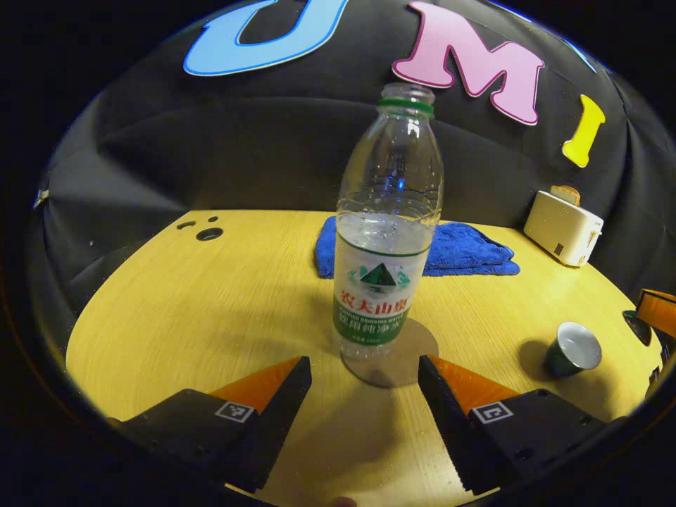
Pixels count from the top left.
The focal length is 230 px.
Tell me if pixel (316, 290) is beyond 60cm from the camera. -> No.
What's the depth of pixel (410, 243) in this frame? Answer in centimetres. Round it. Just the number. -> 12
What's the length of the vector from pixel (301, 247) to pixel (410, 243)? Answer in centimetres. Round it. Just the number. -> 27
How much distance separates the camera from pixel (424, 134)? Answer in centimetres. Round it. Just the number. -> 10
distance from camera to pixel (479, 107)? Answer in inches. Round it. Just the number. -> 11
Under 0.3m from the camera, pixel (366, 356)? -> Yes.
